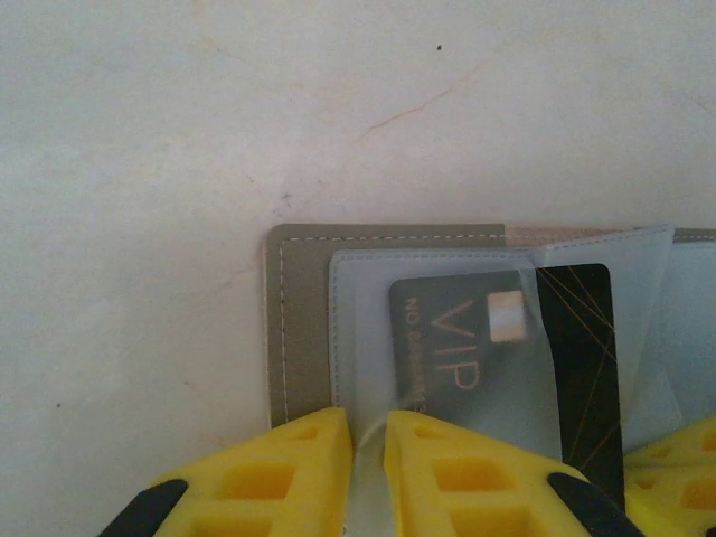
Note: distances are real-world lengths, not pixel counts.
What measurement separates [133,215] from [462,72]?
8.1cm

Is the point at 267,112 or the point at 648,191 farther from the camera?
the point at 648,191

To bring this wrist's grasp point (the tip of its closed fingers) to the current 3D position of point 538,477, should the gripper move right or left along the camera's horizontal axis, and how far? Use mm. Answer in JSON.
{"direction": "right", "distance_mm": 24}

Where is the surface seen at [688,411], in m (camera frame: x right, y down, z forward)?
(0.099, 0.043, 0.131)

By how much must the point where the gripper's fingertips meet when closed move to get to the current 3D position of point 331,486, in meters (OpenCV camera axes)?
(-0.006, 0.001, -0.022)

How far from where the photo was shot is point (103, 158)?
81 mm

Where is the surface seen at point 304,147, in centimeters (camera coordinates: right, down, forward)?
(-1.1, -2.6, 9.4)

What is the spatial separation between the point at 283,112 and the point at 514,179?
6.0 cm

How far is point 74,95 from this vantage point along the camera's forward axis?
7.9cm

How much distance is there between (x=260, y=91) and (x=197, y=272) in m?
0.039

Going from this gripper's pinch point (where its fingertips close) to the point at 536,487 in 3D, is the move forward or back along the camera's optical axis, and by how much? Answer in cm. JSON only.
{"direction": "back", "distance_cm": 3.4}

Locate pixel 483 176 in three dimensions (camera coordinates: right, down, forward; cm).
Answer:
(3.1, -2.3, 10.9)

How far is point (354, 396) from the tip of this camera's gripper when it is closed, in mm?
8

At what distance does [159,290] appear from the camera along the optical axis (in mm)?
84

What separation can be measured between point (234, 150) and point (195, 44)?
2.2 centimetres

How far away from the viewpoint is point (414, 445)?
0.072m

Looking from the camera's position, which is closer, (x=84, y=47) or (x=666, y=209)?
(x=84, y=47)

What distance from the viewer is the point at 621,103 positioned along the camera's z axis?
125 millimetres

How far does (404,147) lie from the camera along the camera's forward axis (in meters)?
0.101

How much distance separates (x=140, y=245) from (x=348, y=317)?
44mm

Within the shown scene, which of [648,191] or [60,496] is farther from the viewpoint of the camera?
[648,191]

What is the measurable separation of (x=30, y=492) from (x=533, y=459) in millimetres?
86

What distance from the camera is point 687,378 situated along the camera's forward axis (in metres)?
0.131

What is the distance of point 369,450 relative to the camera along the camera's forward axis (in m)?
0.096

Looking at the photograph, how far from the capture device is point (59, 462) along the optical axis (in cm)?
7.9
